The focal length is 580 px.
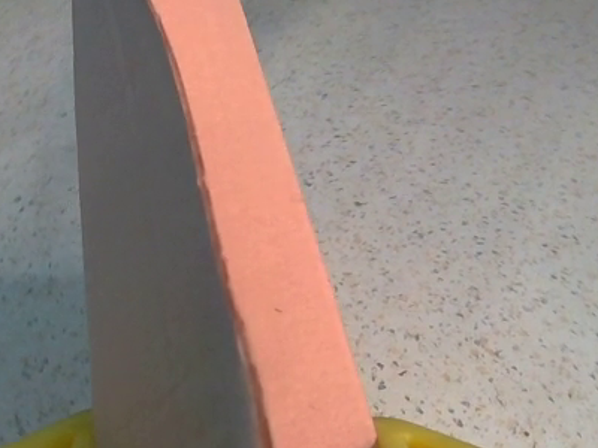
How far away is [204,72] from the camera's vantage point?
118mm

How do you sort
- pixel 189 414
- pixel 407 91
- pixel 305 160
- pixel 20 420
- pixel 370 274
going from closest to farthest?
pixel 189 414 < pixel 20 420 < pixel 370 274 < pixel 305 160 < pixel 407 91

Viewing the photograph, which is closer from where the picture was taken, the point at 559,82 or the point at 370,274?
the point at 370,274

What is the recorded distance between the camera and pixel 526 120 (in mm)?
397

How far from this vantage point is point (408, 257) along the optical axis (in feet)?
1.02

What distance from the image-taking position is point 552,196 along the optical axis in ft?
1.15

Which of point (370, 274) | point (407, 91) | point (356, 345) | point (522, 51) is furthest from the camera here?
point (522, 51)

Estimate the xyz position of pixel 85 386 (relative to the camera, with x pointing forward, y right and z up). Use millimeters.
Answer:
(245, -93, -71)

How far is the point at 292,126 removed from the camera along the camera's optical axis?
0.38 metres

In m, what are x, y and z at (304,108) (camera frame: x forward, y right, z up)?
(0.390, 0.003, 0.076)

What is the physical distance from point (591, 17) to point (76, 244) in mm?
440

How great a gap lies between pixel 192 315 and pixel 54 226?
26.2 cm

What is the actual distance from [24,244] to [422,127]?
0.824 feet

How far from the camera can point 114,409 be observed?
0.07 metres

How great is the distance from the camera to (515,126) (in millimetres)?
392

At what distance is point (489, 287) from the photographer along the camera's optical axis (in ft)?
0.99

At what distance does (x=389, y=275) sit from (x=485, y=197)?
0.278ft

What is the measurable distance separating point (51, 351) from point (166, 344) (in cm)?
21.1

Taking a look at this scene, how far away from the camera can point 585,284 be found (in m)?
0.31

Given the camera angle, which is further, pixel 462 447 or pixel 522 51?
pixel 522 51

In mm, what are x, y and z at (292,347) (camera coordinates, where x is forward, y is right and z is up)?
(81, -1, -17)

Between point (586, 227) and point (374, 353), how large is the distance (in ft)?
0.49

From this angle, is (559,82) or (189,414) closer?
(189,414)
